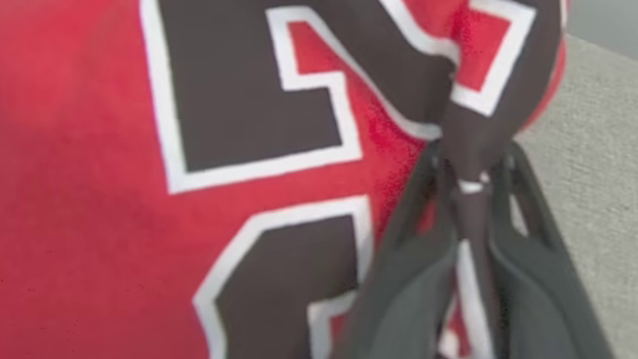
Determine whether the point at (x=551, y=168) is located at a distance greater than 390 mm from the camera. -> no
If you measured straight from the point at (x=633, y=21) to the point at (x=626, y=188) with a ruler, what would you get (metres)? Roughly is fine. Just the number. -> 0.36
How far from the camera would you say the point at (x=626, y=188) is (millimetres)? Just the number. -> 211
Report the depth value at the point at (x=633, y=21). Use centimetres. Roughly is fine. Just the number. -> 50
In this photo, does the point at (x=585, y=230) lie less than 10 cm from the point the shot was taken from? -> no
